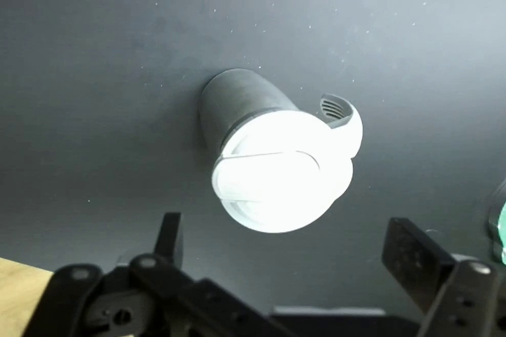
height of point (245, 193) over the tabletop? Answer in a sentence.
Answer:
It's 24.3 centimeters up.
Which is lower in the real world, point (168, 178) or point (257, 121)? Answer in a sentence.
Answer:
It's point (168, 178).
